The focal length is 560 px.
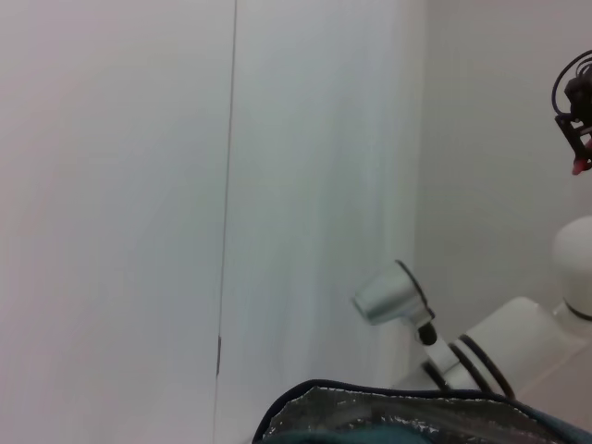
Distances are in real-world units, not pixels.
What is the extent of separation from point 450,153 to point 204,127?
3.842 feet

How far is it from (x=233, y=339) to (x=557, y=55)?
1276 mm

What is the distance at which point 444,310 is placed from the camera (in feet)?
5.269

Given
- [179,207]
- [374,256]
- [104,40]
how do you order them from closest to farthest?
[104,40], [179,207], [374,256]

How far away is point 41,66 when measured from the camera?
40.2cm

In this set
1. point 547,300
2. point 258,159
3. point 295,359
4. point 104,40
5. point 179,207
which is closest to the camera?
point 104,40

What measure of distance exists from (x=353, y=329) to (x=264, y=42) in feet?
2.000

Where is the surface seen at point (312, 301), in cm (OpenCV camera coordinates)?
(3.5, 12.1, 89.2)

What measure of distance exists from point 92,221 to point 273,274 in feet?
1.125

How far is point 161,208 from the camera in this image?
0.532m

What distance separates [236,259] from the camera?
66.6 centimetres

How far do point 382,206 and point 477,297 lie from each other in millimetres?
502

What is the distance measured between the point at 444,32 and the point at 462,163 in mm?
386

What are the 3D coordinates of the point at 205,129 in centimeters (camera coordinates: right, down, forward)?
(-8.9, -10.1, 59.4)

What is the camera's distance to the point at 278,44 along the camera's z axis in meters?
0.739

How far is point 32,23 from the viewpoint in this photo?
394mm

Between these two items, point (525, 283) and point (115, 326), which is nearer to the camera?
point (115, 326)

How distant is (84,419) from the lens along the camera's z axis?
0.458 m

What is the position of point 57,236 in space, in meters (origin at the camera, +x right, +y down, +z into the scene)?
(-0.173, 0.009, 0.423)

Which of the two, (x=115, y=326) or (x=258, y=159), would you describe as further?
(x=258, y=159)

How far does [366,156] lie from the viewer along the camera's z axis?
1130mm

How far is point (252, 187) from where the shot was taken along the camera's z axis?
0.695 meters

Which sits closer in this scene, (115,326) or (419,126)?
(115,326)
